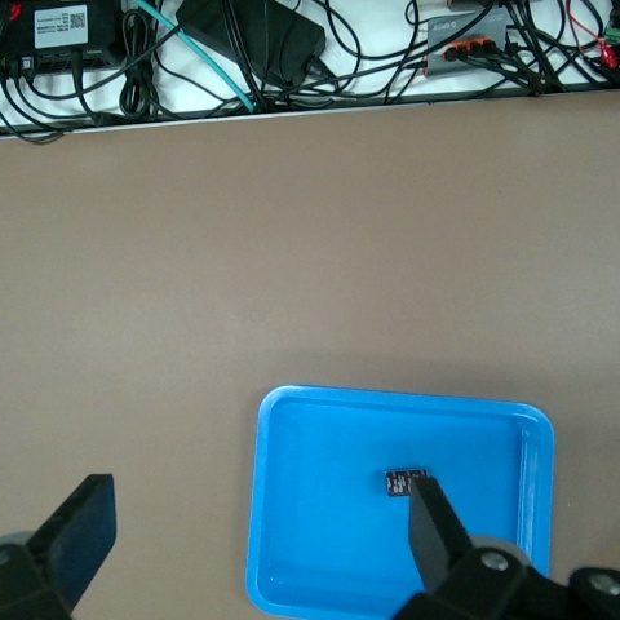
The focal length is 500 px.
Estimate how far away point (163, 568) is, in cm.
61.0
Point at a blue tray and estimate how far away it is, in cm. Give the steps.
Pixel: (331, 558)
Edges: (252, 499), (551, 519)
Span in the image = √((551 - 252)² + (519 - 499)²) = 300 px
Actual span ≈ 33.5 cm
Depth = focal length × actual span / span in the image = 500 × 33.5 / 300 = 55.8 cm
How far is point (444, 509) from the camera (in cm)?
12.9
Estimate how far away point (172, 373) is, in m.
0.628
